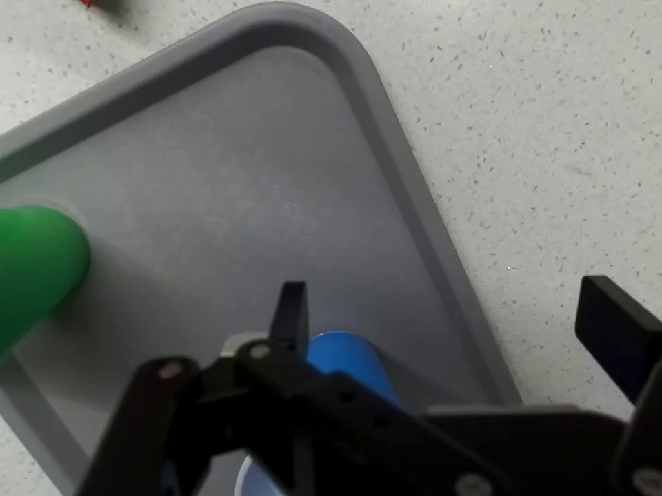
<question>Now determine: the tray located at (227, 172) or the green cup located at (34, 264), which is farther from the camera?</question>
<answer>The tray</answer>
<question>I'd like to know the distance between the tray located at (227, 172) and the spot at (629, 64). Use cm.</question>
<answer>Roughly 23.7 centimetres</answer>
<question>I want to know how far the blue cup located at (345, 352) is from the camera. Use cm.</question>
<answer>Roughly 28.6 centimetres</answer>
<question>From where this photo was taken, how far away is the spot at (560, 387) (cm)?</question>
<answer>Roughly 33.3 centimetres</answer>
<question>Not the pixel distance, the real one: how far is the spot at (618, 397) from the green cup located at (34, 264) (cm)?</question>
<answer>Roughly 36.0 centimetres</answer>
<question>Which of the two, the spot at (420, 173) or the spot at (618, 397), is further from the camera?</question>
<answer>The spot at (618, 397)</answer>
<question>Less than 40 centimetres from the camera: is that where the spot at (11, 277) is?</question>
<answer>Yes</answer>
